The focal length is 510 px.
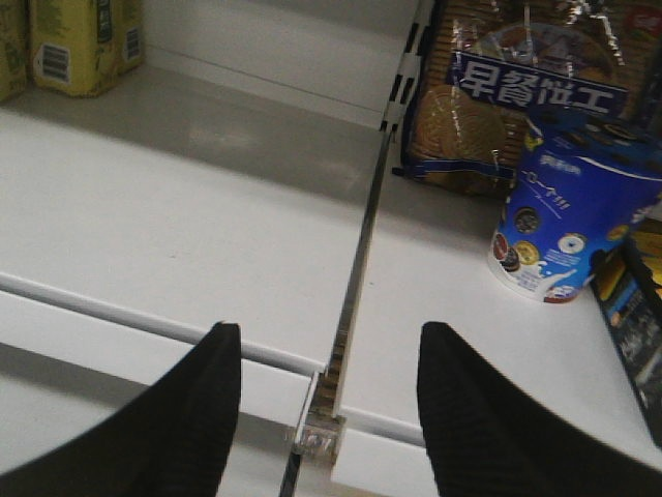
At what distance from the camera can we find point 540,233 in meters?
0.32

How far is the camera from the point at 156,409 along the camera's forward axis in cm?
7.9

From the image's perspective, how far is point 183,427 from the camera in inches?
3.00

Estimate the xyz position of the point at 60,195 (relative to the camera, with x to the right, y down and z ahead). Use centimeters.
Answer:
(-16.9, -2.4, 31.8)

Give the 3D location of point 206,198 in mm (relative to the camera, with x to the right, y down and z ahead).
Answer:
(-87, -24, 350)

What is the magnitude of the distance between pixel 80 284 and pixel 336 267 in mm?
147

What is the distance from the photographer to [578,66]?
0.41 m

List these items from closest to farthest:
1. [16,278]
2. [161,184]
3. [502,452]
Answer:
1. [502,452]
2. [16,278]
3. [161,184]

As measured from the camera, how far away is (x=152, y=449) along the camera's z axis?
0.223 ft

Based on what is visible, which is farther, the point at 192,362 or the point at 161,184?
the point at 161,184

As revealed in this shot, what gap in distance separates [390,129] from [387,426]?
0.37 meters

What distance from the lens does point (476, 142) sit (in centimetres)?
42.7

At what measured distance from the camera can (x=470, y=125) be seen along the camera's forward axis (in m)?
0.42

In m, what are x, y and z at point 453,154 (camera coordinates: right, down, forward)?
(0.101, -0.067, 0.432)

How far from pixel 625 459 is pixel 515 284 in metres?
0.29

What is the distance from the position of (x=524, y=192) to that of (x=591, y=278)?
0.07 meters

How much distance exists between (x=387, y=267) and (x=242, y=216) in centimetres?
10.3

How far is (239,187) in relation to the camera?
37.2 cm

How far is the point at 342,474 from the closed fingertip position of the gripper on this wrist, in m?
0.14

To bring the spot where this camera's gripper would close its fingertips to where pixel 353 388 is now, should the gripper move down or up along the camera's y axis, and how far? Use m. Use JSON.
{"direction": "down", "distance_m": 0.045}

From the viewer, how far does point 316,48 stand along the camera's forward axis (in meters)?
0.52

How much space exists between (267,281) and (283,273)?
0.01 meters

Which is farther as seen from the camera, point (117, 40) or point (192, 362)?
point (117, 40)

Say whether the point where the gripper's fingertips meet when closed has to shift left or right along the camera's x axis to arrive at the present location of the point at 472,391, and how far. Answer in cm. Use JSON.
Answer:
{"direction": "right", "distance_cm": 2.3}

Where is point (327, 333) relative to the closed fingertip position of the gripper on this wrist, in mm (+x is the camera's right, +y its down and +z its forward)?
(-3, 24, 155)

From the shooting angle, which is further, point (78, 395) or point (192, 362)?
point (78, 395)

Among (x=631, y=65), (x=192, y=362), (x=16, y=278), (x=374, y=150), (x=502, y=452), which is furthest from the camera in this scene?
(x=374, y=150)
